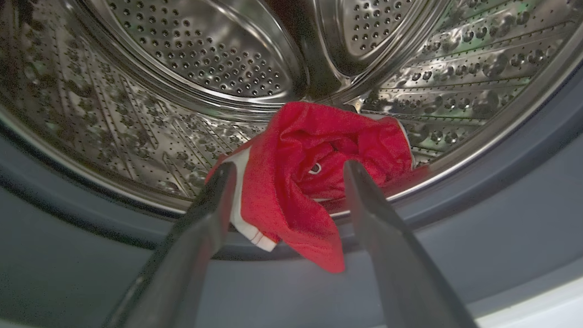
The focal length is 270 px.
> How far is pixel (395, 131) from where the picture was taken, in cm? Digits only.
27.2
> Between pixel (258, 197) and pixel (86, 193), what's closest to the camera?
pixel (86, 193)
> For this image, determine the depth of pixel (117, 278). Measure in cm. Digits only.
13.7
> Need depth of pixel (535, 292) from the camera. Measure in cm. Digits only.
14.0
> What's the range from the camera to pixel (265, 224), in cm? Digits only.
19.1
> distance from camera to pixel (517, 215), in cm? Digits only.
15.7
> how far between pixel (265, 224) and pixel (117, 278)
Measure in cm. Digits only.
8.9
